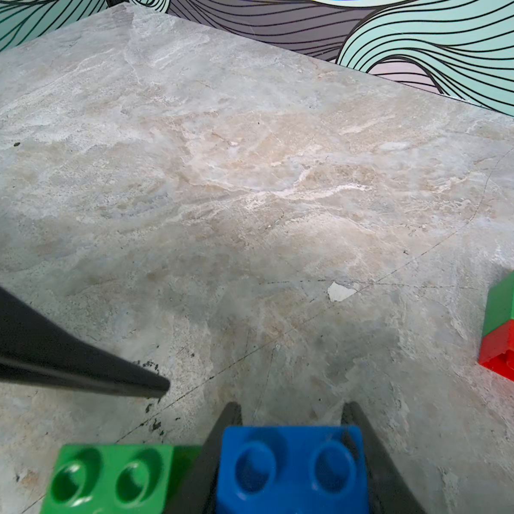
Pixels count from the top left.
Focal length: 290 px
### Should the end effector go left or right so it's aligned with the dark green brick at (116,479)?
left

### distance from camera to the dark green brick at (116,479)? (in mm) Number only.
75

